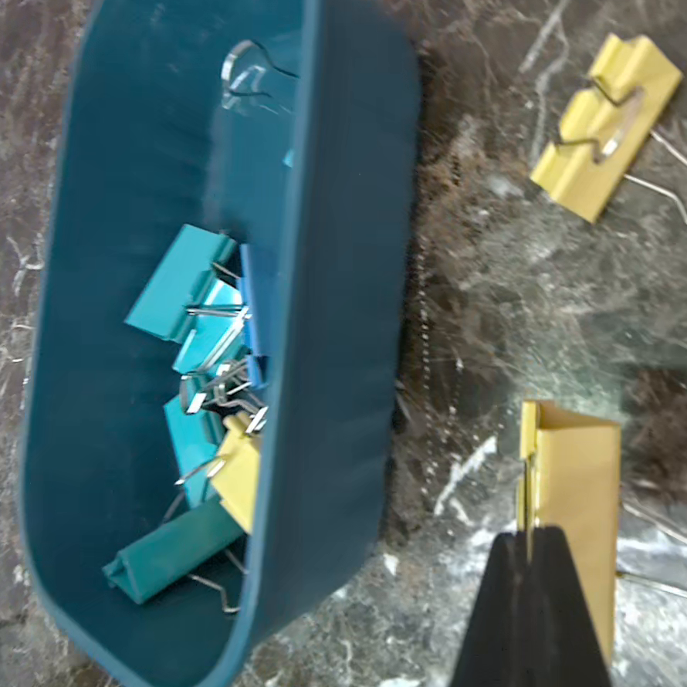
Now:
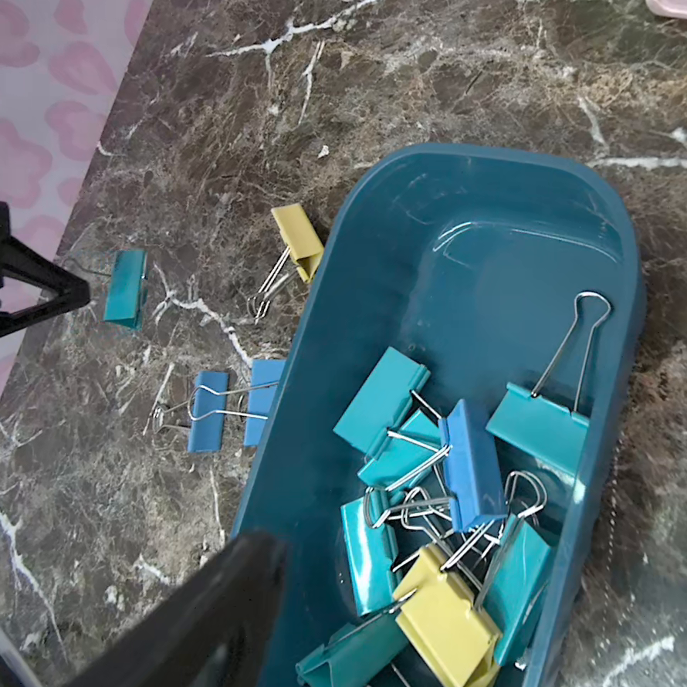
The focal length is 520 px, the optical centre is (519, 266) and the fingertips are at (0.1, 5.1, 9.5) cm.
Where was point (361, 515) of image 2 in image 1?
[180, 406]
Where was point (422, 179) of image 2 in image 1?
[163, 14]
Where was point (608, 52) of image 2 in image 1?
out of view
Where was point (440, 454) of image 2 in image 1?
[241, 317]
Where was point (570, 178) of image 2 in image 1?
out of view
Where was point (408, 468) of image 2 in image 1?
[218, 343]
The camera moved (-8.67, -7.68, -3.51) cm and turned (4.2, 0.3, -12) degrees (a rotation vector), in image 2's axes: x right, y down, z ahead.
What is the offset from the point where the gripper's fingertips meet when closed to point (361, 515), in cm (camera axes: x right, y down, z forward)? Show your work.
Match in image 1: (180, 406)
Lens distortion: small
Corrected for the turn = (180, 406) rotated by (-4.2, -0.3, 12) degrees = (144, 372)
Disparity in x = 144 - 361 = -217 px
Pixels from centre = 144 - 519 = -375 px
Depth = (focal length × move right - pixels from centre × move ahead) / disparity = (520 × (-8.67) - (-375) × (-3.51)) / (-217) = (-4508.4 - 1316.25) / (-217) = -5824.65 / (-217) = 26.8 cm
Right of the camera ≈ -8.2 cm
Down from the camera ≈ 12.0 cm
Offset = (right, down, depth) - fingertips = (-8.2, 12.0, 26.8) - (0.1, 5.1, 9.5) = (-8.3, 6.9, 17.3) cm
Between the fingers? no
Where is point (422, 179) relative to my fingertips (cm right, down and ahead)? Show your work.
Match in image 1: (163, 14)
Lens distortion: small
Corrected for the turn = (163, 14) rotated by (-4.2, -0.3, 12) degrees = (226, -7)
Disparity in x = 226 - 422 = -196 px
Pixels from centre = 226 - 519 = -293 px
Depth = (focal length × move right - pixels from centre × move ahead) / disparity = (520 × (-8.67) - (-293) × (-3.51)) / (-196) = (-4508.4 - 1028.43) / (-196) = -5536.83 / (-196) = 28.2 cm
Right of the camera ≈ -5.3 cm
Down from the camera ≈ -4.4 cm
Offset = (right, down, depth) - fingertips = (-5.3, -4.4, 28.2) - (0.1, 5.1, 9.5) = (-5.4, -9.5, 18.7) cm
Between the fingers? no
